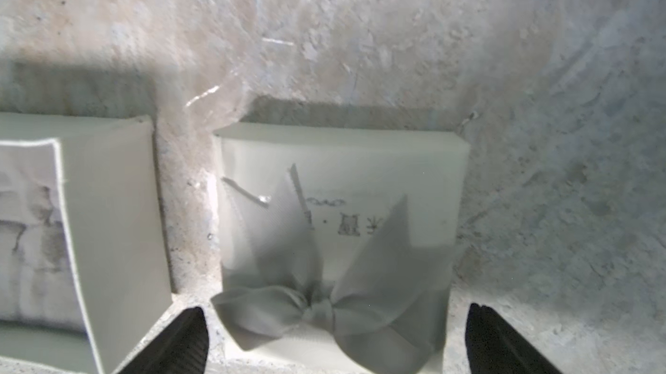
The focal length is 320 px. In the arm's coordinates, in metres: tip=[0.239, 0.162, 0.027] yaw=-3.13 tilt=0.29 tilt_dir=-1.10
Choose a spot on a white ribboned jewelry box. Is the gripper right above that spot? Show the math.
White ribboned jewelry box: at (98, 150)
Spot straight below the gripper: (332, 326)
Gap right in the image: about -0.069 m
Gap up in the image: about 0.048 m
Image right, in the arm's axes = (cos(yaw), sin(yaw)) = (cos(-3.13), sin(-3.13)) = (-1.000, -0.012)
Image up, in the arm's axes = (-sin(yaw), cos(yaw)) = (0.012, -1.000)
Move = gap right * image right + gap up * image up = -0.069 * (-1.000, -0.012) + 0.048 * (0.012, -1.000) = (0.070, -0.047) m
New position = tip + move = (0.239, 0.162) + (0.070, -0.047) = (0.309, 0.115) m
Length of the move = sqrt(0.070^2 + (-0.047)^2) = 0.084 m
Lined up (within 0.02 m)? 0.084 >= 0.02, so no
